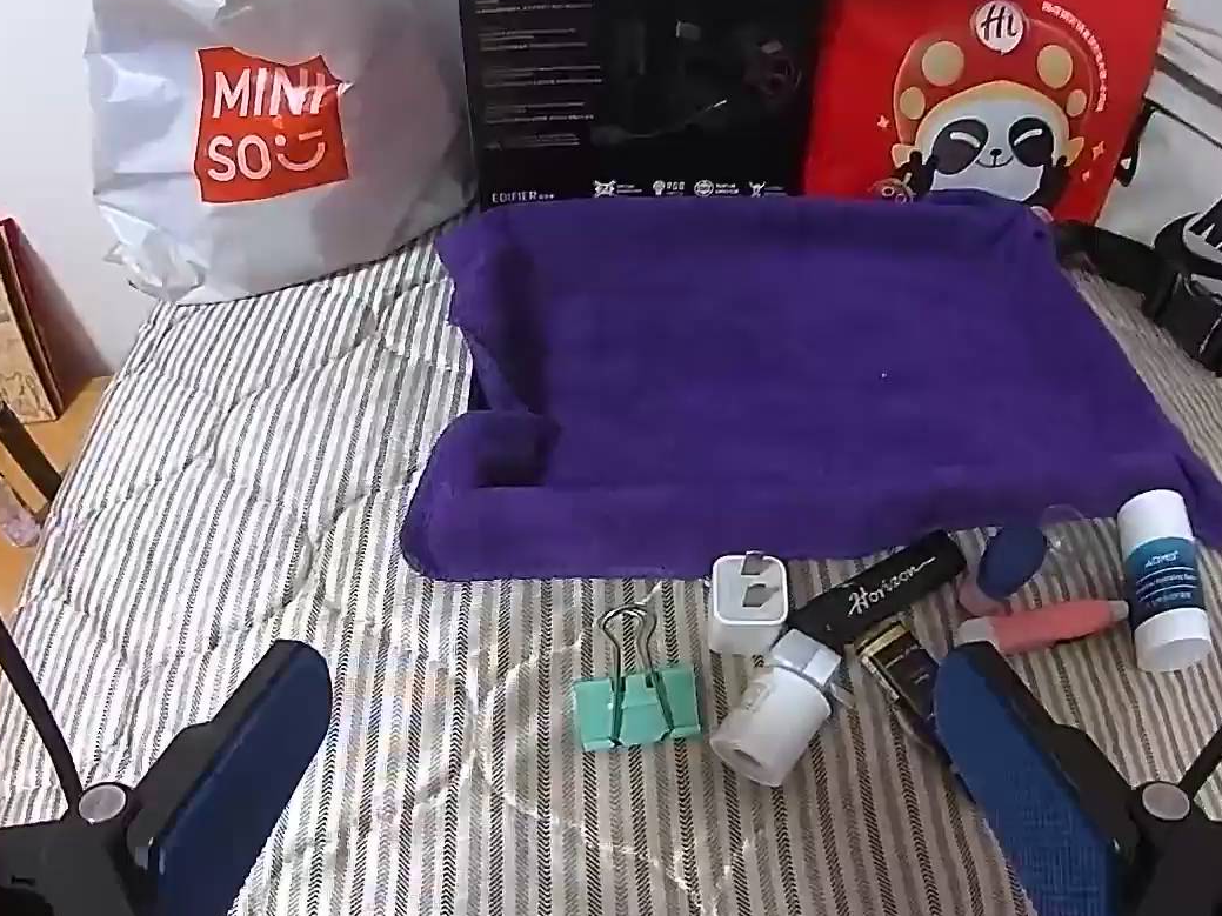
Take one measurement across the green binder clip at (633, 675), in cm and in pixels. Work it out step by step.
Actual size ≈ 3.9 cm
Endpoints: (578, 681), (691, 670)
Apparent size = √((691 - 578)² + (681 - 670)²) = 114 px
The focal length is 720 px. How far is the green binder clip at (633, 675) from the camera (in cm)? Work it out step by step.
Distance = focal length · actual size / apparent size = 720 · 3.9 / 114 = 24.6 cm
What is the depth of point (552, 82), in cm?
38.0
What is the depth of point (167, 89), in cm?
29.2
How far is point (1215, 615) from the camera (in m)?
0.253
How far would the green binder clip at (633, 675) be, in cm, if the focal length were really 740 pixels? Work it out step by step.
Distance = focal length · actual size / apparent size = 740 · 3.9 / 114 = 25.3 cm
